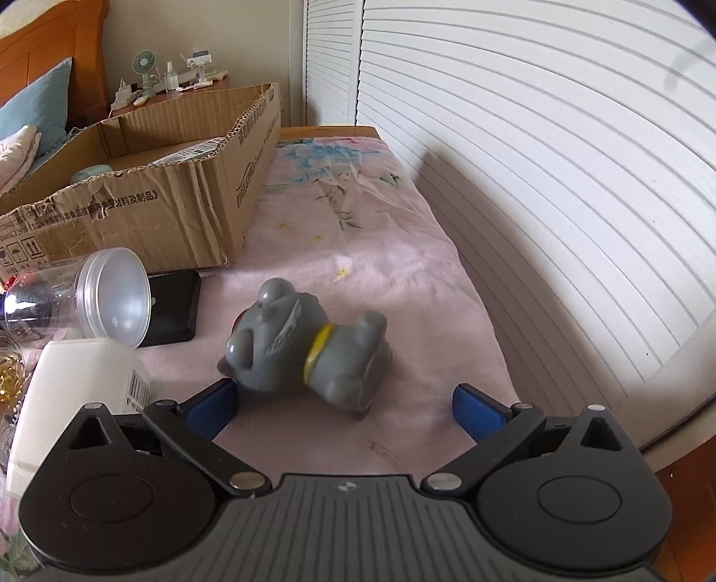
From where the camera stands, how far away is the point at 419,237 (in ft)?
0.742

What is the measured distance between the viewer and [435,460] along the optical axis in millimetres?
128

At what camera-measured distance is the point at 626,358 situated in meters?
0.211

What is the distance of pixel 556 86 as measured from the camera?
0.209m

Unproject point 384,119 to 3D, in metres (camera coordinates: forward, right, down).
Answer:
(0.563, 0.073, -0.359)

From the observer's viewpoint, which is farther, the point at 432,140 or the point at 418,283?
the point at 432,140

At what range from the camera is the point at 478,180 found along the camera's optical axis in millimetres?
367

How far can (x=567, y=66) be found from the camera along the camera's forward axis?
18.6 cm

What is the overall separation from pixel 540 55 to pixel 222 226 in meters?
0.320

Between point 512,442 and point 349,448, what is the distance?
0.080 m

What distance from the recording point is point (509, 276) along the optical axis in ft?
1.171

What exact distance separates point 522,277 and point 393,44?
17.75 inches

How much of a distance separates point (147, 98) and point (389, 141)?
98.5 cm

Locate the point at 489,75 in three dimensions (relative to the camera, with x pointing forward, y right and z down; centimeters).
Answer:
(28.3, 16.1, -26.1)

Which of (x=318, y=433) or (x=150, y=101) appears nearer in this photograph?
(x=318, y=433)

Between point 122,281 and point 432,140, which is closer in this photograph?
point 122,281

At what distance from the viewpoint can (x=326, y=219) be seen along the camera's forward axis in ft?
0.798

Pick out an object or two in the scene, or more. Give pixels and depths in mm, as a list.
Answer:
- box [147, 211]: 159 mm
- grey toy animal [309, 349]: 132 mm
- white container [76, 394]: 99 mm
- silver lid [89, 300]: 117 mm
